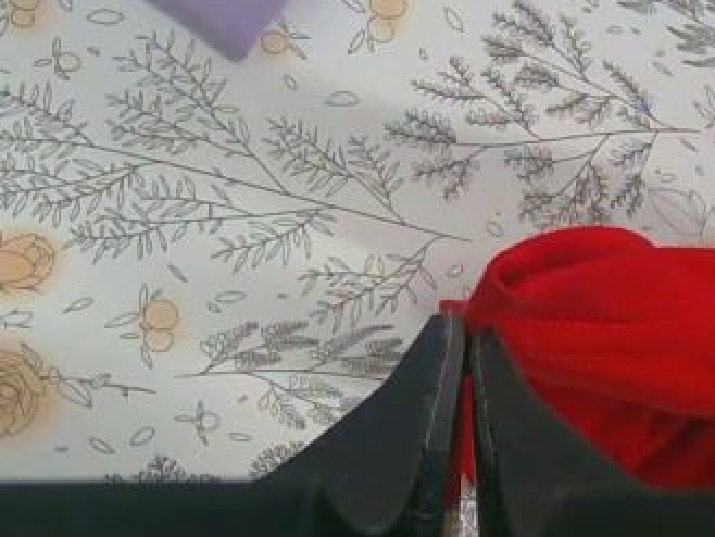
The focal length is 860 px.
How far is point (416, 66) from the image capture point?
298mm

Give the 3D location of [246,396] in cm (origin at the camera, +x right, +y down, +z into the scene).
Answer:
(-3.4, 4.1, 28.0)

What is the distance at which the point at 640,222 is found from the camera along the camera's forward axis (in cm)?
30.4

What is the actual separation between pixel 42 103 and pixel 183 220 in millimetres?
57

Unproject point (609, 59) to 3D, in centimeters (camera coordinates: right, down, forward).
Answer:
(9.5, -7.8, 30.8)

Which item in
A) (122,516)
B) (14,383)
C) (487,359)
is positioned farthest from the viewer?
(14,383)

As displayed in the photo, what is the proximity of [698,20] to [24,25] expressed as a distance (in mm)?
240

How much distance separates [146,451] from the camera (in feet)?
0.90

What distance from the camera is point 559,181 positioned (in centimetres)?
30.1

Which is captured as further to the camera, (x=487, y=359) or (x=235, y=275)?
(x=235, y=275)

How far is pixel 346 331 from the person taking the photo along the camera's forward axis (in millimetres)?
286

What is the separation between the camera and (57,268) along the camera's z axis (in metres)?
0.28

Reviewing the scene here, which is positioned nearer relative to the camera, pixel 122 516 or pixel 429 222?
pixel 122 516

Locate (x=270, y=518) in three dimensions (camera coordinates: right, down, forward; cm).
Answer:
(-0.3, 0.9, 3.3)

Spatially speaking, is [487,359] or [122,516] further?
[487,359]

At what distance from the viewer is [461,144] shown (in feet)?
0.97

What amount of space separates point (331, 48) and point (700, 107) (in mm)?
142

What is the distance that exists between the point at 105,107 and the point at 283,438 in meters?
0.12

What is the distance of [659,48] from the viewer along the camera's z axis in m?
0.31

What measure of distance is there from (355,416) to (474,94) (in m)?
0.22

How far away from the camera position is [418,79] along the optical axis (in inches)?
11.71

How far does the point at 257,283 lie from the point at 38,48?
10.1 cm

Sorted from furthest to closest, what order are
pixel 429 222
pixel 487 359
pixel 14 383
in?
pixel 429 222 → pixel 14 383 → pixel 487 359
